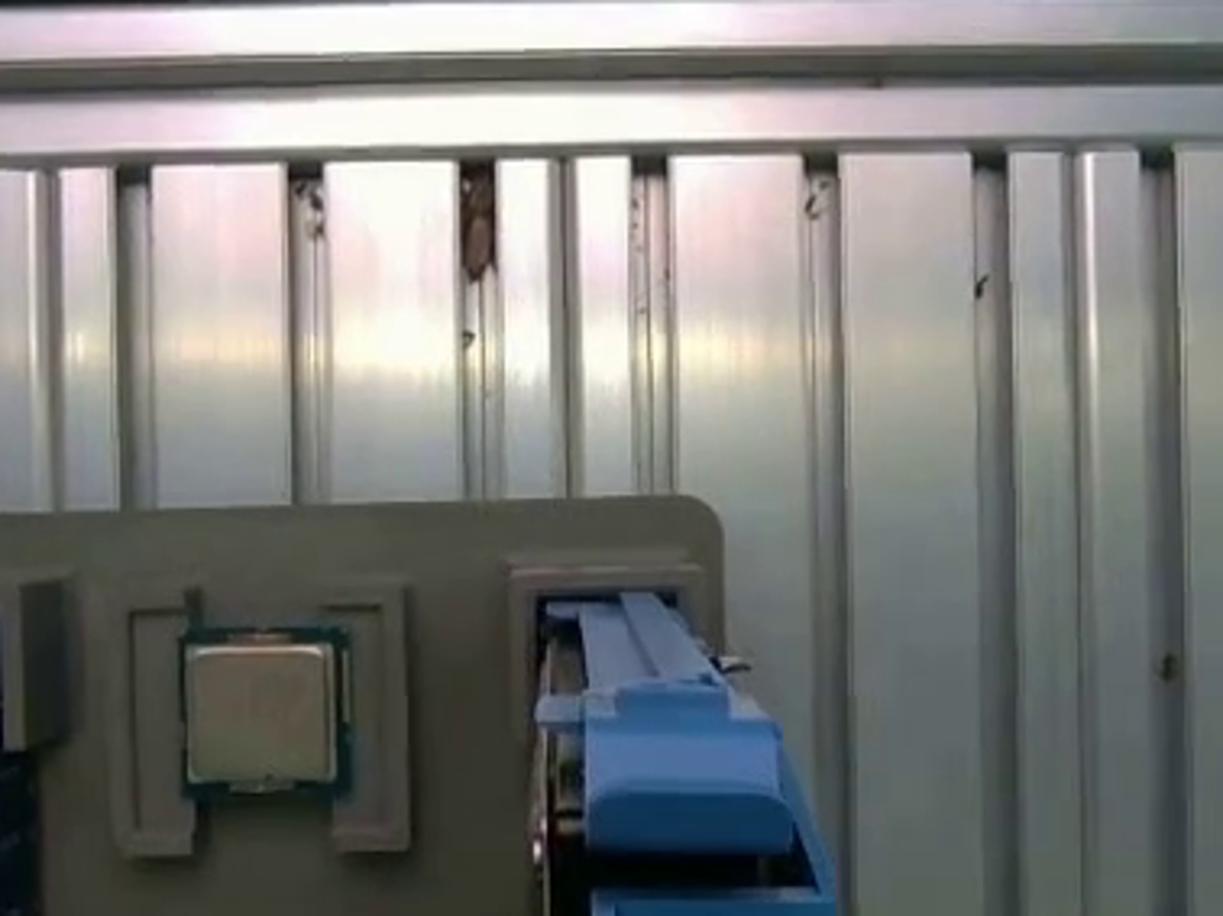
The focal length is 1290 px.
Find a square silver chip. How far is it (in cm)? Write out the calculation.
Position in the image: (263, 697)
Edges: (186, 712), (338, 712)
Size in pixels = 338 − 186 = 152 px
Actual size ≈ 3.3 cm
Depth = focal length × actual size / size in pixels = 1290 × 3.3 / 152 = 28.0 cm
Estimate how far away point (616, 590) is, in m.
0.262
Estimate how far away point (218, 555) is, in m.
0.290
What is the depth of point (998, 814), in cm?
30.3
